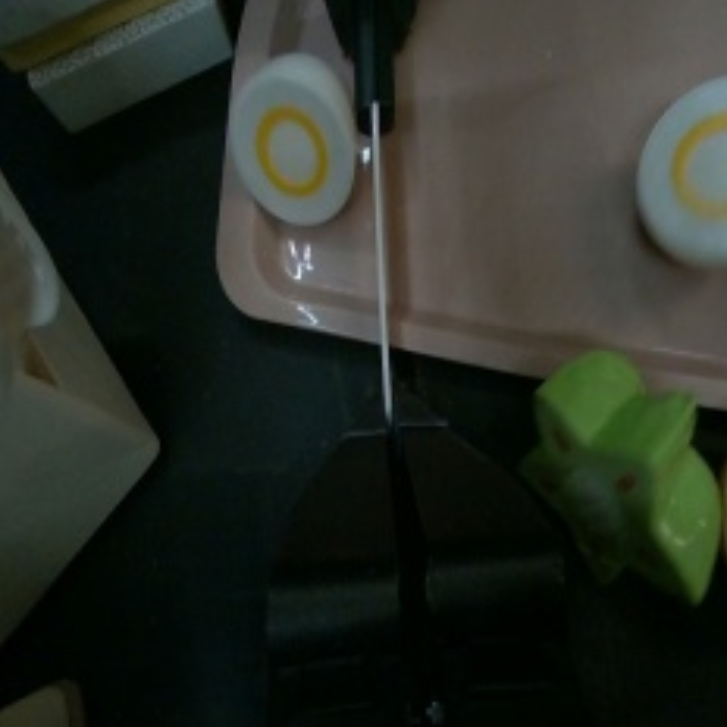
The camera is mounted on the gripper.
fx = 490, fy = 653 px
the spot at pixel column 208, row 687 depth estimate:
0.16 m
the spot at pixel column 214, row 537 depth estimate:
0.17 m
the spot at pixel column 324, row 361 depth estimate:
0.17 m
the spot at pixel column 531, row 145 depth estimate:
0.17 m
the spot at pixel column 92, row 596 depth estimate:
0.17 m
